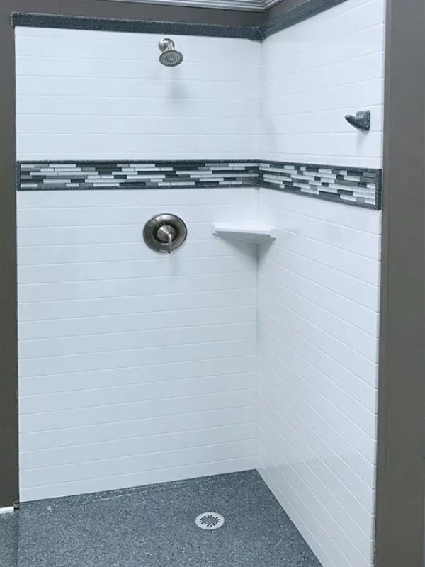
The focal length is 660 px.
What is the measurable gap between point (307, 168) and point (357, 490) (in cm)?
101

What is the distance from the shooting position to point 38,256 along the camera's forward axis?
2412 mm

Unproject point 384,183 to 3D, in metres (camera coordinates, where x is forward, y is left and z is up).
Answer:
(1.69, -0.44, 0.26)

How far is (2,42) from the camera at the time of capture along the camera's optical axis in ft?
7.46

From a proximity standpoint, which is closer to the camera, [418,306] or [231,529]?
[418,306]

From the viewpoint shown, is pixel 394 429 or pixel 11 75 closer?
pixel 394 429

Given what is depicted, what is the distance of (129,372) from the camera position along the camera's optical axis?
2.57 meters

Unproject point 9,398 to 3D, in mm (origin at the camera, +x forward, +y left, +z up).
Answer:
(2449, 757, -429)

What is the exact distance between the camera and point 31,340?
2443 millimetres

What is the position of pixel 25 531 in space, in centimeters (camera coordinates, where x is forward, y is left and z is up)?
(234, 67, -88)

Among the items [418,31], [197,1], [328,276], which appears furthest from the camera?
[197,1]

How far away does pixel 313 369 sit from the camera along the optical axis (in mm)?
2156

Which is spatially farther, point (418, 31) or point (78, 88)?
point (78, 88)

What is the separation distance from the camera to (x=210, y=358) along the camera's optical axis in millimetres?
2645

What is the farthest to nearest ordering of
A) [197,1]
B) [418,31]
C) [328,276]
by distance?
[197,1], [328,276], [418,31]

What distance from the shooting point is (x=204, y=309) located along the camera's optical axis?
2.62 meters

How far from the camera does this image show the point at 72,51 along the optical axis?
2340 millimetres

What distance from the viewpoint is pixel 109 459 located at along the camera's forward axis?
260cm

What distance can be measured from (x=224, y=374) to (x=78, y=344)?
0.60m

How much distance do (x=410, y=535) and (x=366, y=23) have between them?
140cm

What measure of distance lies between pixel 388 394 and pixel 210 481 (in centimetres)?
115

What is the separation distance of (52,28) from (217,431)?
5.44ft

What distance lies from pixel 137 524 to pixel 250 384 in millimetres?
709
